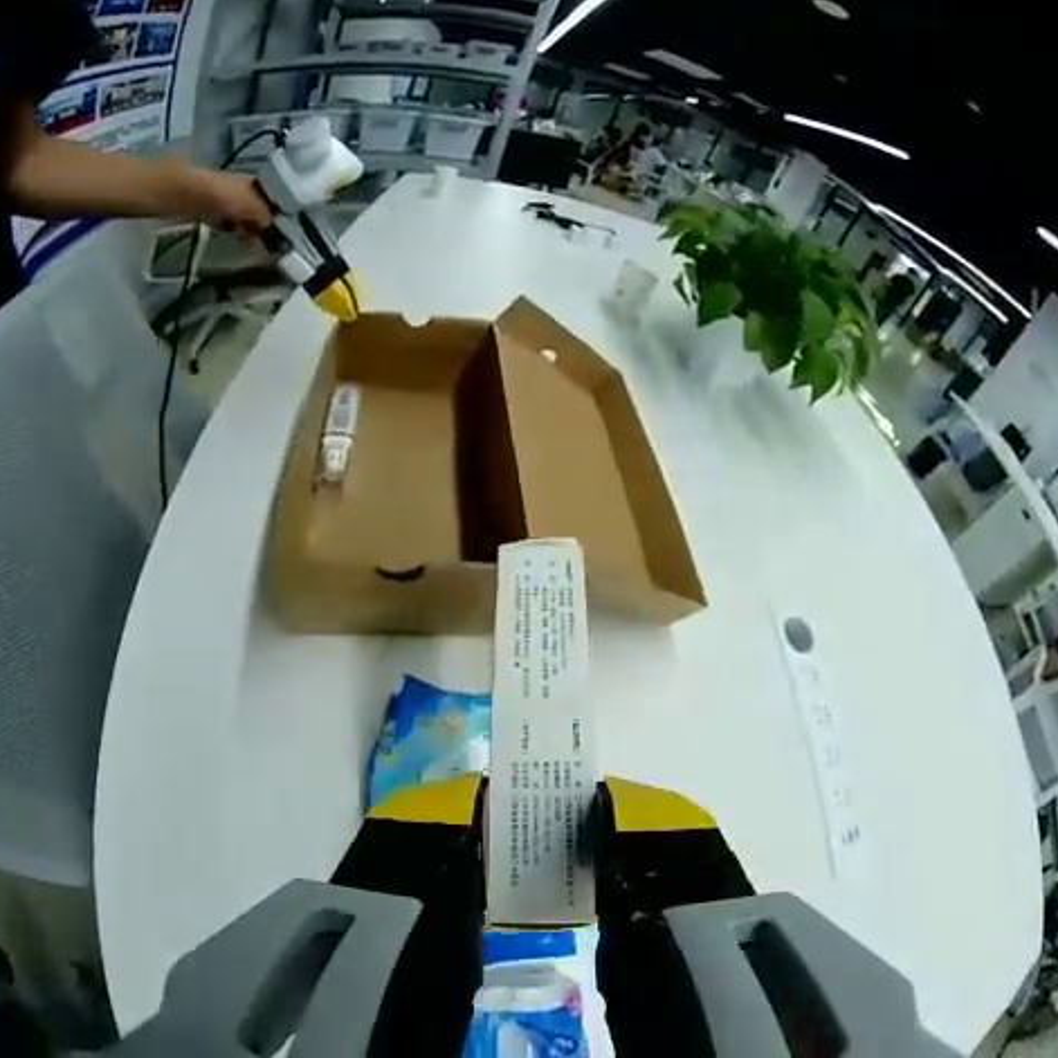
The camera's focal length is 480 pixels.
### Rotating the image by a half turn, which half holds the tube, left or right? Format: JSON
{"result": "right"}

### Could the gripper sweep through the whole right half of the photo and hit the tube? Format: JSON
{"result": "no"}

